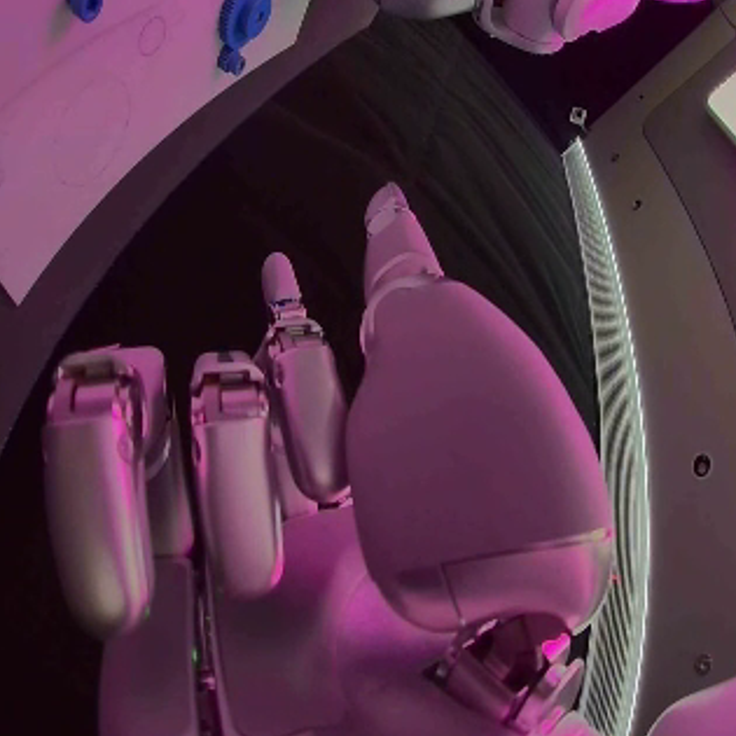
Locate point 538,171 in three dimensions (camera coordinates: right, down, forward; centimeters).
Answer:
(119.1, -105.8, 180.7)

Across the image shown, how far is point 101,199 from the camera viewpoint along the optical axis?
0.18m

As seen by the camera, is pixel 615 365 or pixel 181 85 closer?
pixel 181 85

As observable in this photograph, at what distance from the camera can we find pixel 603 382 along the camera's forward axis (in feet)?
4.63

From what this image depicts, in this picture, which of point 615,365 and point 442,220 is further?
point 615,365

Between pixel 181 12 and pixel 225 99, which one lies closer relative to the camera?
pixel 181 12

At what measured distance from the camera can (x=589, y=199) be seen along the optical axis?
6.391ft

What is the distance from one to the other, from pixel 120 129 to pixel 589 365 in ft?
6.27

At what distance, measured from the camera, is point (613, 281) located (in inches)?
61.86

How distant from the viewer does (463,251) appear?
1.07 metres

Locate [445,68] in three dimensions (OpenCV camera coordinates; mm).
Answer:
(460, -1384, 1460)

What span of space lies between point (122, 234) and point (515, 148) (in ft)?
6.96

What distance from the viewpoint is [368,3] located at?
1.583ft

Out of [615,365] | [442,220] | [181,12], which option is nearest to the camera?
[181,12]

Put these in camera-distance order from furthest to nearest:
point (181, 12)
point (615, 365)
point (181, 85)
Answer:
1. point (615, 365)
2. point (181, 85)
3. point (181, 12)

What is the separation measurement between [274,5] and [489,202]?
1279 millimetres

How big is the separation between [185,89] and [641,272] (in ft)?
7.11

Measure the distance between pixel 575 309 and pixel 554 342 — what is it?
1.352ft

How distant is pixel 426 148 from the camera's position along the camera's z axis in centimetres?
111.2

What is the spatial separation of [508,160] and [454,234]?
899 mm

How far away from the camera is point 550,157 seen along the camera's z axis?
2138 mm

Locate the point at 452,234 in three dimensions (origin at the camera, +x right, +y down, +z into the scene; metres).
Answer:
(0.303, -0.378, 1.057)

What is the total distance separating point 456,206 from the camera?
3.673ft
